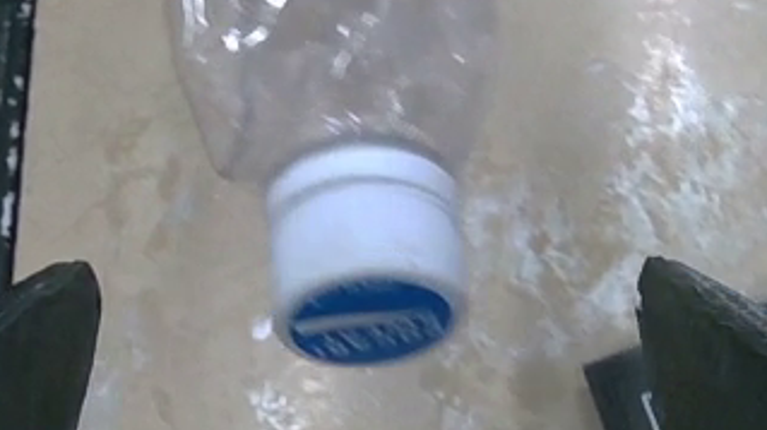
quick one: x, y, z of the bottle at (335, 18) from the camera in inches? axes x right, y down, z forward.
(-0.2, -1.0, 6.0)

